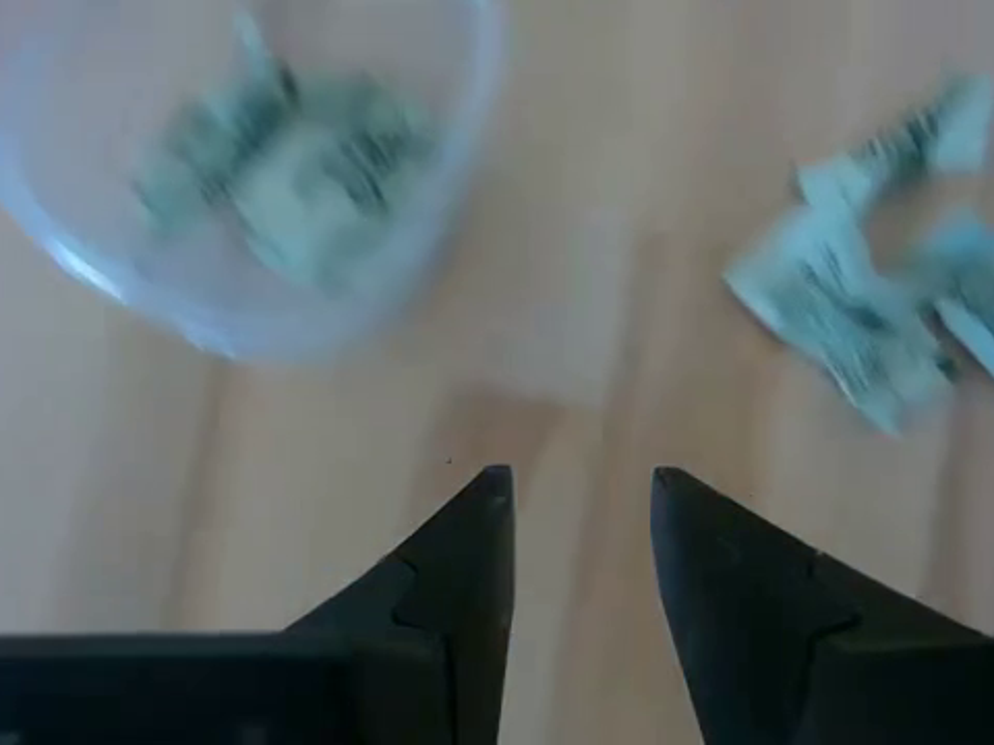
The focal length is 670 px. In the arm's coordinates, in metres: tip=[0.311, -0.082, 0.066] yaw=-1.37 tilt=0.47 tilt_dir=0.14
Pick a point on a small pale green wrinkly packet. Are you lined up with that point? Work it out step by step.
Small pale green wrinkly packet: pixel (841, 313)
Going straight down, the gripper lands at: (558, 484)
Gap right in the picture ~ 0.069 m
Gap up in the picture ~ 0.041 m
Picture right, in the arm's axes = (cos(yaw), sin(yaw)) = (cos(-1.37), sin(-1.37)) = (0.199, -0.980)
Picture up, in the arm's axes = (-sin(yaw), cos(yaw)) = (0.980, 0.199)
Move = gap right * picture right + gap up * picture up = 0.069 * (0.199, -0.980) + 0.041 * (0.980, 0.199) = (0.054, -0.059) m
Target = tip + move = (0.311, -0.082) + (0.054, -0.059) = (0.365, -0.141) m
Length of the move = sqrt(0.054**2 + (-0.059)**2) = 0.080 m
Lined up (within 0.02 m)? 0.080 >= 0.02, so no
